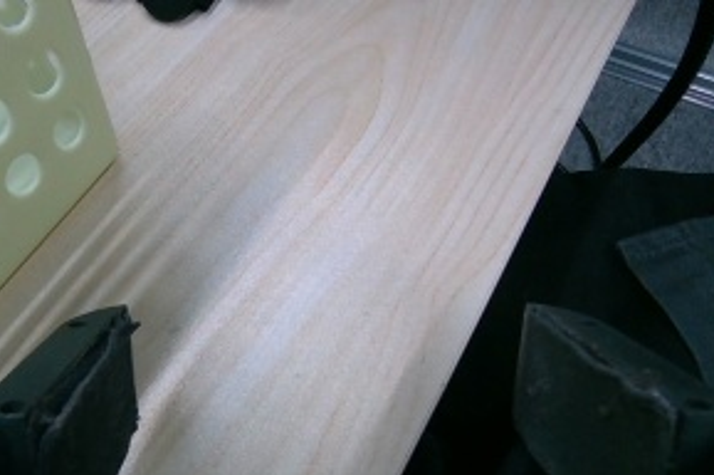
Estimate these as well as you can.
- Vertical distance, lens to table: 0.113 m
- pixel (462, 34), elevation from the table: 0.000 m
